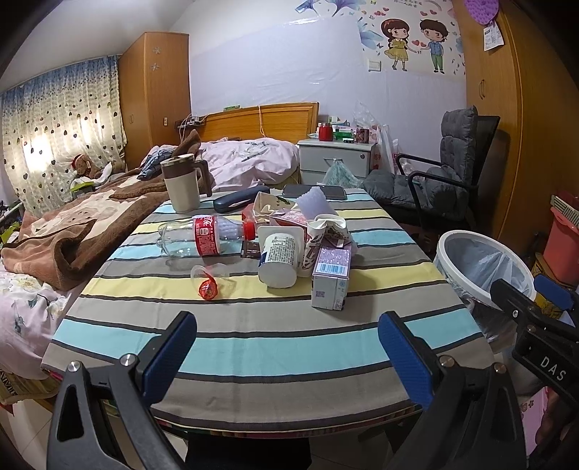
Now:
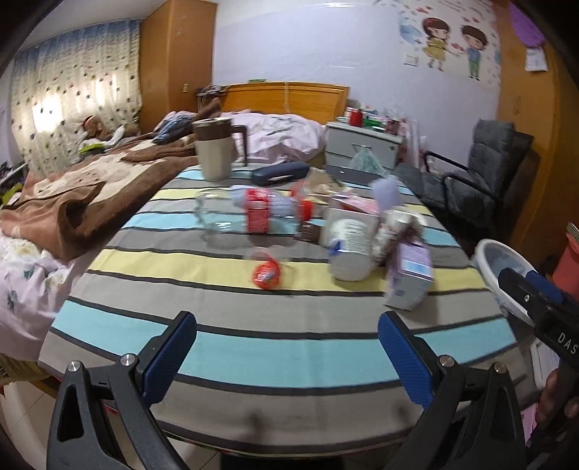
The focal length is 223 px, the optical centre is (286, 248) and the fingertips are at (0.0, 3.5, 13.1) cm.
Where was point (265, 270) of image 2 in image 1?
[208, 285]
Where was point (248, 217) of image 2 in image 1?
[197, 243]
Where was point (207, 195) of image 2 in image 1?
[167, 228]
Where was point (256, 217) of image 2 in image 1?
[204, 241]
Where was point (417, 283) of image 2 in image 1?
[334, 283]
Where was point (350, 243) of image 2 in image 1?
[273, 254]
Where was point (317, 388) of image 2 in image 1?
[235, 376]
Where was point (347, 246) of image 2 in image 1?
[270, 257]
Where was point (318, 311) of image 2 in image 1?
[247, 315]
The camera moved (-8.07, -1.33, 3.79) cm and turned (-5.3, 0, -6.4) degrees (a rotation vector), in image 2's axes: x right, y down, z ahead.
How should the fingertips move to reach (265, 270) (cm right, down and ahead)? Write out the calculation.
In image 1: (208, 285)
Lens distortion: too large to triangulate
Estimated depth ~ 22.2 cm
Right of the camera = (x - centre x) * depth / focal length = (265 - 286) * 22.2 / 223 = -2.1 cm
Down from the camera = (y - centre y) * depth / focal length = (270 - 248) * 22.2 / 223 = 2.2 cm
From the fingertips = (right, down, depth) - fingertips = (-2.1, 2.2, 22.2) - (0.0, 3.5, 13.1) = (-2.1, -1.3, 9.1) cm
Between the fingers? no
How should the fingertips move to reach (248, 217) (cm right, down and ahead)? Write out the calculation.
In image 1: (197, 243)
Lens distortion: too large to triangulate
Estimated depth ~ 27.0 cm
Right of the camera = (x - centre x) * depth / focal length = (248 - 286) * 27.0 / 223 = -4.6 cm
Down from the camera = (y - centre y) * depth / focal length = (217 - 248) * 27.0 / 223 = -3.8 cm
From the fingertips = (right, down, depth) - fingertips = (-4.6, -3.8, 27.0) - (0.0, 3.5, 13.1) = (-4.6, -7.3, 13.9) cm
Between the fingers? no
